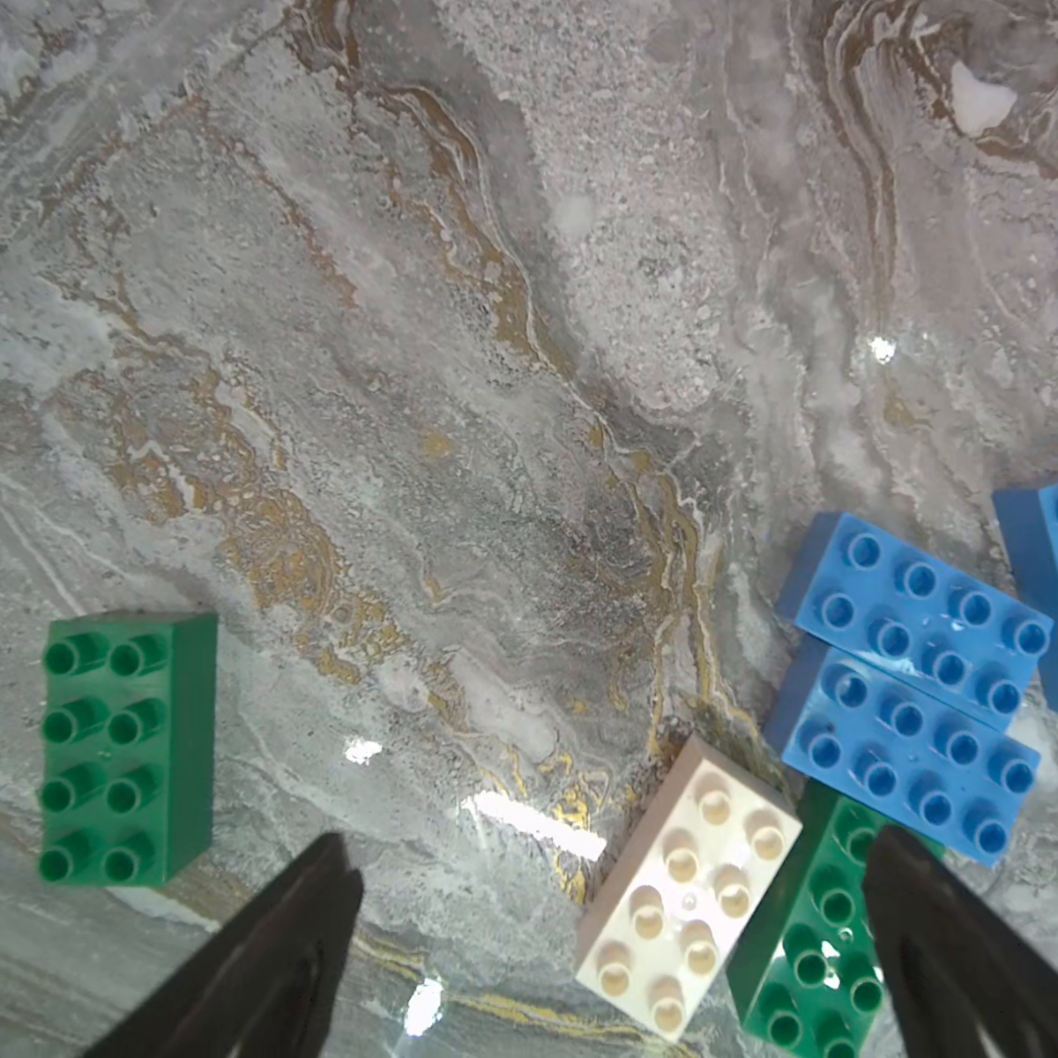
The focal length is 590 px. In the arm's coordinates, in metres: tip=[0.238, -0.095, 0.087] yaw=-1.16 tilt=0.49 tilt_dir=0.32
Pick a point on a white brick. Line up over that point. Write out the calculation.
White brick: at (689, 894)
Going straight down, the gripper lands at: (601, 708)
Gap right in the image: about 0.023 m
Gap up in the image: about -0.040 m
Image right, in the arm's axes = (cos(yaw), sin(yaw)) = (cos(-1.16), sin(-1.16)) = (0.399, -0.917)
Image up, in the arm's axes = (-sin(yaw), cos(yaw)) = (0.917, 0.399)
Move = gap right * image right + gap up * image up = 0.023 * (0.399, -0.917) + (-0.040) * (0.917, 0.399) = (-0.028, -0.037) m
New position = tip + move = (0.238, -0.095) + (-0.028, -0.037) = (0.210, -0.132) m
Distance to move = sqrt((-0.028)^2 + (-0.037)^2) = 0.046 m
Already lined up (within 0.02 m)? 0.046 >= 0.02, so no
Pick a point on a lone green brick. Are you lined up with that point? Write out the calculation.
Lone green brick: at (126, 745)
Going straight down, the gripper lands at: (601, 708)
Gap right in the image: about -0.118 m
Gap up in the image: about -0.001 m
Image right, in the arm's axes = (cos(yaw), sin(yaw)) = (cos(-1.16), sin(-1.16)) = (0.399, -0.917)
Image up, in the arm's axes = (-sin(yaw), cos(yaw)) = (0.917, 0.399)
Move = gap right * image right + gap up * image up = -0.118 * (0.399, -0.917) + (-0.001) * (0.917, 0.399) = (-0.048, 0.108) m
New position = tip + move = (0.238, -0.095) + (-0.048, 0.108) = (0.190, 0.013) m
Distance to move = sqrt((-0.048)^2 + 0.108^2) = 0.118 m
Lined up (within 0.02 m)? 0.118 >= 0.02, so no
